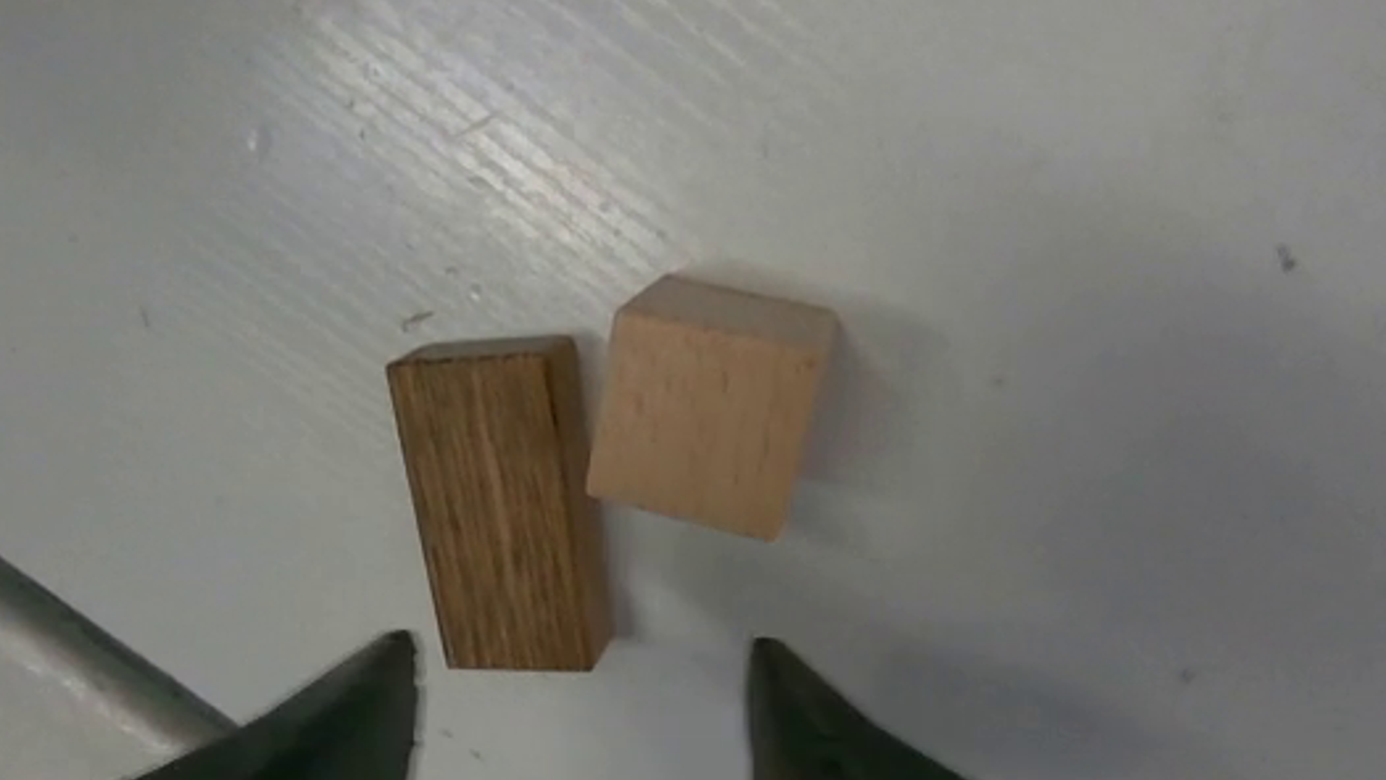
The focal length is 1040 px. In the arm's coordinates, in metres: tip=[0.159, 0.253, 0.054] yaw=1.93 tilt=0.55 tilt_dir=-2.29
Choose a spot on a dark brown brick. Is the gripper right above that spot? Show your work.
Dark brown brick: at (499, 504)
Spot straight below the gripper: (659, 541)
Gap right in the image ≈ -0.025 m
Gap up in the image ≈ 0.010 m
Image right, in the arm's axes = (cos(yaw), sin(yaw)) = (cos(1.93), sin(1.93)) = (-0.352, 0.936)
Image up, in the arm's axes = (-sin(yaw), cos(yaw)) = (-0.936, -0.352)
Move = gap right × image right + gap up × image up = -0.025 × (-0.352, 0.936) + 0.010 × (-0.936, -0.352) = (-0.001, -0.027) m
Goal = tip + move = (0.159, 0.253) + (-0.001, -0.027) = (0.158, 0.226) m
Distance to move = √((-0.001)² + (-0.027)²) = 0.027 m
Lined up (within 0.02 m)? 0.027 ≥ 0.02, so no
